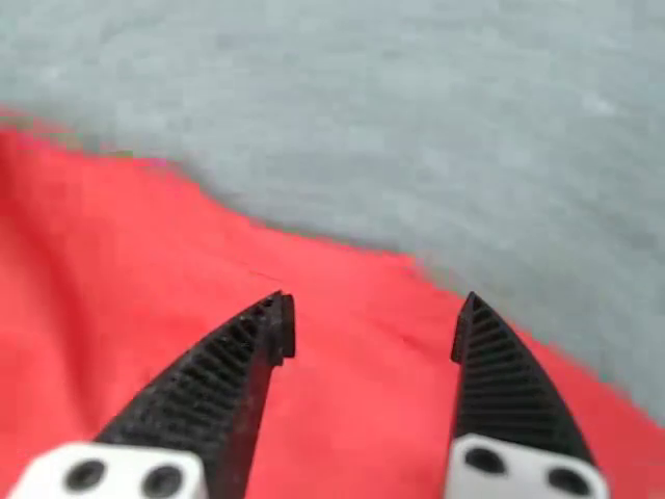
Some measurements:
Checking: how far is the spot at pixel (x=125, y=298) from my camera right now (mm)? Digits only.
200
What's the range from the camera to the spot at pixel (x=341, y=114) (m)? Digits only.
0.203
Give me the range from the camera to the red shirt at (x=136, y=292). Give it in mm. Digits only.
200
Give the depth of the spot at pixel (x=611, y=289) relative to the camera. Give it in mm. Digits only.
199
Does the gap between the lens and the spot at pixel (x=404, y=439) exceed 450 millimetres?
No.
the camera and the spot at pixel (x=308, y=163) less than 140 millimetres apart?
No.
